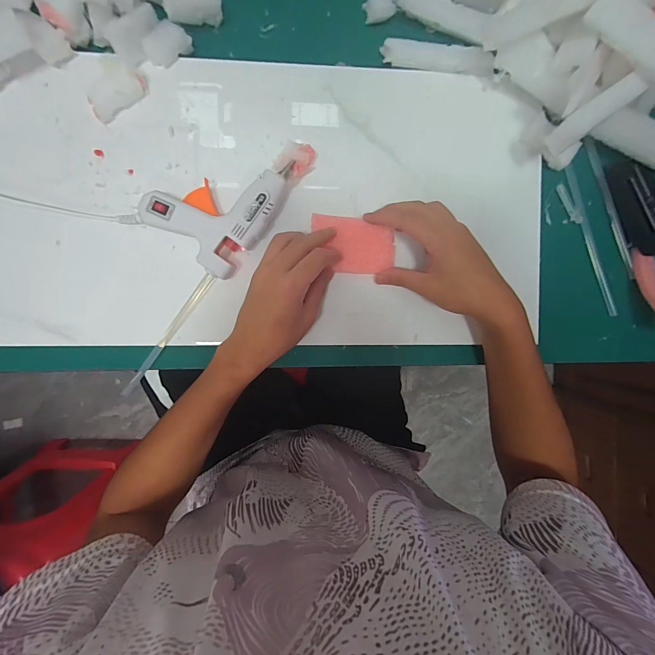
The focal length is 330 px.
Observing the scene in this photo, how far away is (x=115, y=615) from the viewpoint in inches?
8.43

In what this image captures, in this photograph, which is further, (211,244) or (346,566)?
(211,244)

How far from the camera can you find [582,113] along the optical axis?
30.0 cm

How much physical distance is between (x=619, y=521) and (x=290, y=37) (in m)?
1.342

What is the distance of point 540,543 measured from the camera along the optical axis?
0.260 metres

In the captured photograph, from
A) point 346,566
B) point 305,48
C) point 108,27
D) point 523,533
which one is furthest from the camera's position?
point 305,48

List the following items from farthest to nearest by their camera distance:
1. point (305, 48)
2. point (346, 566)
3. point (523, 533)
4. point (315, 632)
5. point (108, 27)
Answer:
point (305, 48) > point (108, 27) > point (523, 533) > point (346, 566) > point (315, 632)

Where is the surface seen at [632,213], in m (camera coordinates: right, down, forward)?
(0.352, -0.132, 0.383)

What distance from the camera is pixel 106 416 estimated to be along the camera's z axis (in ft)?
3.550

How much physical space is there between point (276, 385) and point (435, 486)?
83.3 centimetres

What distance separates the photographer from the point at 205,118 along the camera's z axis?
34.9 centimetres

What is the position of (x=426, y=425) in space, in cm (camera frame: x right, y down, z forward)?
(34.2, 33.9, 115.1)

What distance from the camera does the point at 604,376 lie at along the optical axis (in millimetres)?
984

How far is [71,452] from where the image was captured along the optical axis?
3.486 feet

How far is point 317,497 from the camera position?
32.8 centimetres

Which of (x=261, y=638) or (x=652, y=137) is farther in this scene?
(x=652, y=137)

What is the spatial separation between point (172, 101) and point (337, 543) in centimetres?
44.5

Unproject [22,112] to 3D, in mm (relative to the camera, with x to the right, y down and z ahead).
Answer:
(-306, -215, 334)

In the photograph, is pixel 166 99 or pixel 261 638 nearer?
pixel 261 638

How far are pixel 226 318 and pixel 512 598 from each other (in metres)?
0.328

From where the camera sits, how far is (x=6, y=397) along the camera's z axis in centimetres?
112.9

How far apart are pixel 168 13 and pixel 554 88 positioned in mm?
381

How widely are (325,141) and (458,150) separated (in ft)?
0.489
